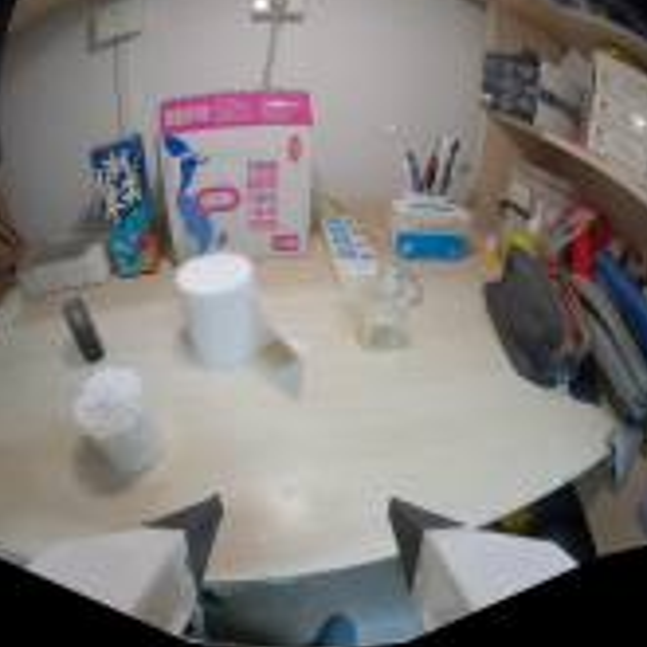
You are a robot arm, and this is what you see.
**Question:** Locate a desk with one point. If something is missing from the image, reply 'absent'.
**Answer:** (429, 437)

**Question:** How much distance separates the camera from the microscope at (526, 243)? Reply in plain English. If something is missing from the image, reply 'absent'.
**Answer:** absent

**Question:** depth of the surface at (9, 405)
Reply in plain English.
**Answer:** The distance between the camera and the surface at (9, 405) comes out to 291 mm.

